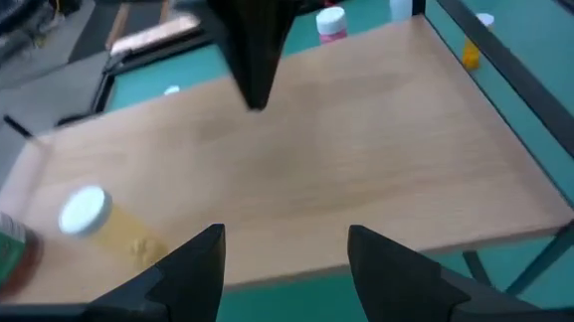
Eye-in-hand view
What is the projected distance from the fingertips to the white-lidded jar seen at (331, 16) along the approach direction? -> The white-lidded jar seen at (331, 16) is 38 cm ahead.
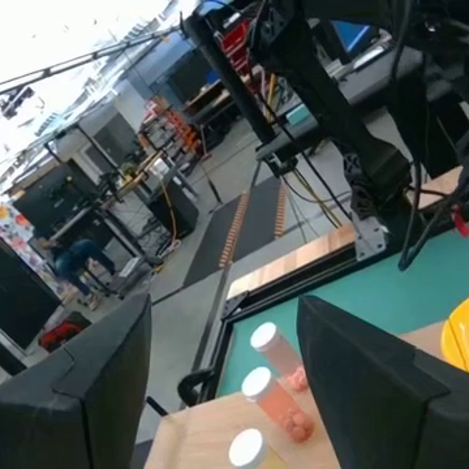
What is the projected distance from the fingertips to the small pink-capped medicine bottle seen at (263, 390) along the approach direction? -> The small pink-capped medicine bottle seen at (263, 390) is 16 cm ahead.
